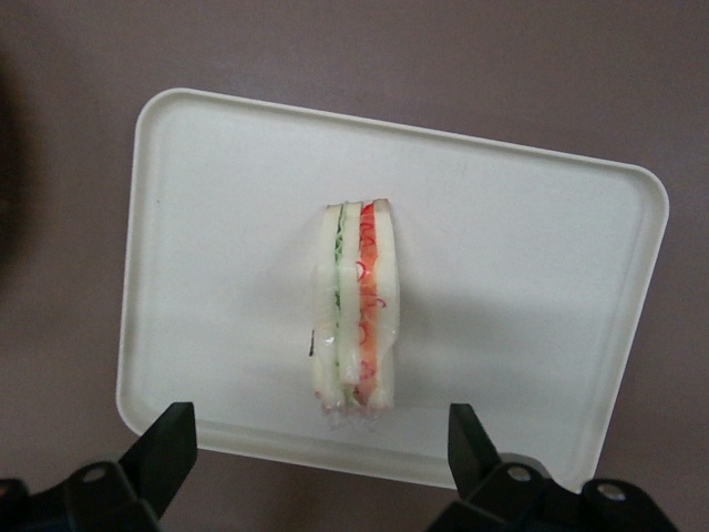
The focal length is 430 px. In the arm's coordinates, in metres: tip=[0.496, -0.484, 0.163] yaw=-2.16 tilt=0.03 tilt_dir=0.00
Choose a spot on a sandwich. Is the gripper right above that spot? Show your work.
Sandwich: pixel (357, 306)
Going straight down, the gripper lands at: (339, 335)
Gap right in the image ≈ 0.011 m
Gap up in the image ≈ 0.018 m
Image right, in the arm's axes = (cos(yaw), sin(yaw)) = (cos(-2.16), sin(-2.16)) = (-0.556, -0.831)
Image up, in the arm's axes = (-sin(yaw), cos(yaw)) = (0.831, -0.556)
Move = gap right · image right + gap up · image up = 0.011 · (-0.556, -0.831) + 0.018 · (0.831, -0.556) = (0.009, -0.019) m
Target = tip + move = (0.496, -0.484) + (0.009, -0.019) = (0.505, -0.503) m
Length of the move = √(0.009² + (-0.019)²) = 0.021 m
Lined up (within 0.02 m)? 0.021 ≥ 0.02, so no
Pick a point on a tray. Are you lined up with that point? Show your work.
Tray: pixel (521, 288)
Going straight down, the gripper lands at: (339, 335)
Gap right in the image ≈ 0.132 m
Gap up in the image ≈ 0.017 m
Image right, in the arm's axes = (cos(yaw), sin(yaw)) = (cos(-2.16), sin(-2.16)) = (-0.556, -0.831)
Image up, in the arm's axes = (-sin(yaw), cos(yaw)) = (0.831, -0.556)
Move = gap right · image right + gap up · image up = 0.132 · (-0.556, -0.831) + 0.017 · (0.831, -0.556) = (-0.059, -0.119) m
Target = tip + move = (0.496, -0.484) + (-0.059, -0.119) = (0.437, -0.603) m
Length of the move = √((-0.059)² + (-0.119)²) = 0.133 m
Lined up (within 0.02 m)? 0.133 ≥ 0.02, so no
